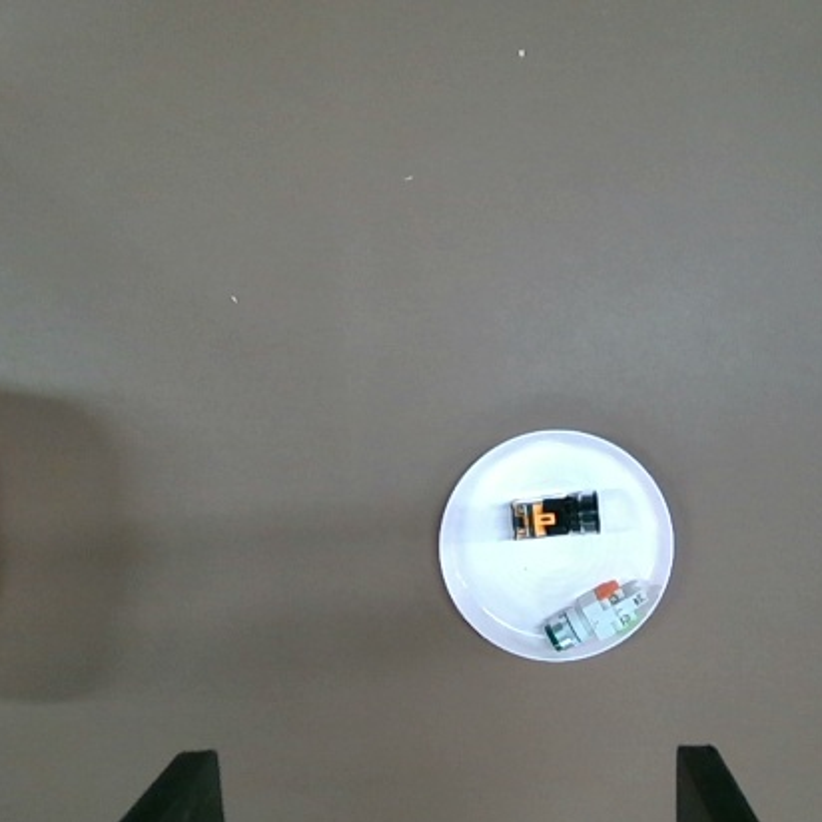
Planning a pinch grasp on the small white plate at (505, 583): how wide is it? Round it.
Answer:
19 cm
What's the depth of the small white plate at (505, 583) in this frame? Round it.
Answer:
63 cm
